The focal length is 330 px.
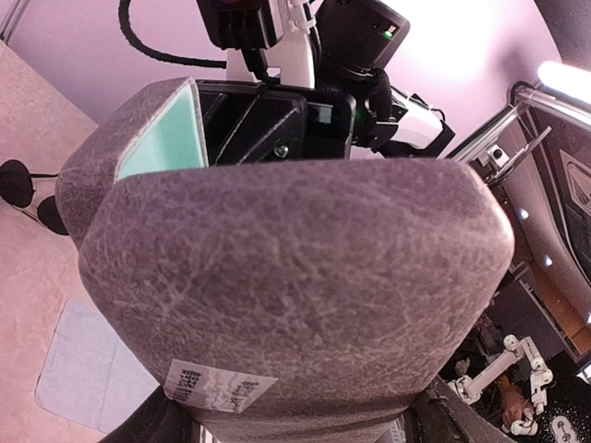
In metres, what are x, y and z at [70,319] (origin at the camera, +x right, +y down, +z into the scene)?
(-0.250, 0.108, 0.291)

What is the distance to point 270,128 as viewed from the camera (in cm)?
14.0

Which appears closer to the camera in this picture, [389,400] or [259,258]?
[259,258]

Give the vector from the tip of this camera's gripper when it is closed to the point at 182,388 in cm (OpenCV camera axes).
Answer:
(-2.7, -1.3, -3.0)

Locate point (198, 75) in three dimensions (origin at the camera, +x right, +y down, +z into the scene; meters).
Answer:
(-0.198, -0.295, 0.591)

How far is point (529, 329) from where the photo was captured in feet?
8.411

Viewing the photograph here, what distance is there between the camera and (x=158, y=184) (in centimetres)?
4.5

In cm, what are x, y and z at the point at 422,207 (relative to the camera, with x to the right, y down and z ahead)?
(1.8, -0.2, 4.3)

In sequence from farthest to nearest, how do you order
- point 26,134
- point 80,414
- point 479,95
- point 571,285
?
point 571,285 → point 479,95 → point 26,134 → point 80,414

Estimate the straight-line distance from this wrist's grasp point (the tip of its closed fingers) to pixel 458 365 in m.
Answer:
3.020

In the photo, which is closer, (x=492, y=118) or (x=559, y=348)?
(x=492, y=118)

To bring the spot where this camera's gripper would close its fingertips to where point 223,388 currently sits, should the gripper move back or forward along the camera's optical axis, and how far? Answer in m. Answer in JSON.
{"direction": "back", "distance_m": 0.031}

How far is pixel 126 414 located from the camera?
269mm

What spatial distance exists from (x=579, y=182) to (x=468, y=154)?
341.0 centimetres

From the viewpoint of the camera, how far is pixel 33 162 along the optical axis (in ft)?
1.201

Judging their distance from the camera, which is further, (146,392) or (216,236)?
(146,392)

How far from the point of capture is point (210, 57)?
0.576 metres

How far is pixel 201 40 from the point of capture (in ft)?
1.816

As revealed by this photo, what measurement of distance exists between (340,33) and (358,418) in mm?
224

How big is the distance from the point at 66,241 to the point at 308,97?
0.372 metres

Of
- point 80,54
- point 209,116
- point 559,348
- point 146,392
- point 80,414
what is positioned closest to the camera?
point 209,116

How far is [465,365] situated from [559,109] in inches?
102.33

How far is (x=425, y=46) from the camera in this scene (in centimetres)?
58.7

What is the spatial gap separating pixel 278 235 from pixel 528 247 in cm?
549.9

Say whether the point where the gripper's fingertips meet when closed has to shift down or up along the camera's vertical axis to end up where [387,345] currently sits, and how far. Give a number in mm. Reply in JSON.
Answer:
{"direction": "up", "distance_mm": 29}

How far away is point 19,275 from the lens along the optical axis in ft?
0.869

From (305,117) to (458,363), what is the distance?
10.016 feet
